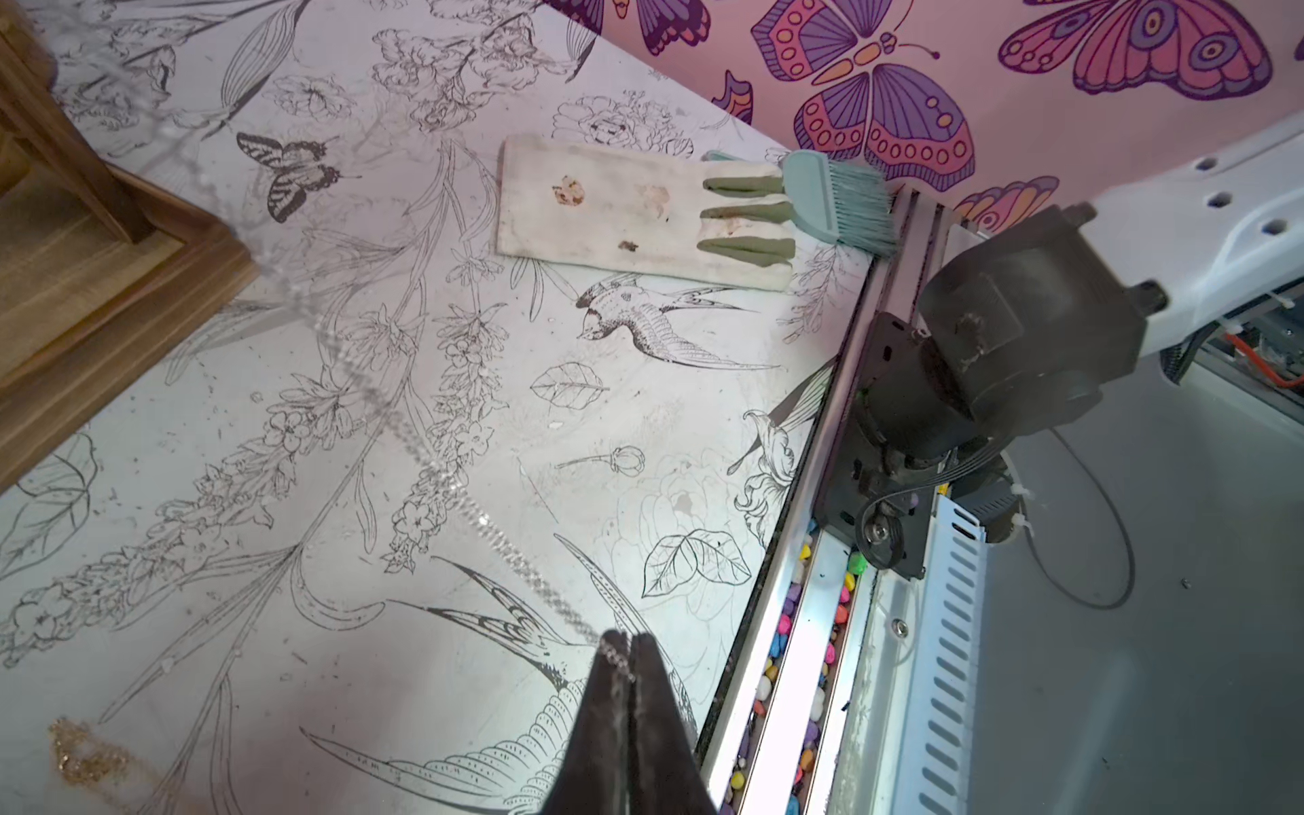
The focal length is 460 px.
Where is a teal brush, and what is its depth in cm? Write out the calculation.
Position in the image: (839, 193)
Opposite edges: (783, 186), (890, 215)
Size in pixels = sqrt((890 - 783)^2 + (215 - 186)^2) = 111 px
Physical size: about 11.1 cm
Depth = focal length * physical size / size in pixels = 460 * 11.1 / 111 = 46.0 cm
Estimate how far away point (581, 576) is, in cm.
25.0
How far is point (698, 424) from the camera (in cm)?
31.1
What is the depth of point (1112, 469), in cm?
36.1
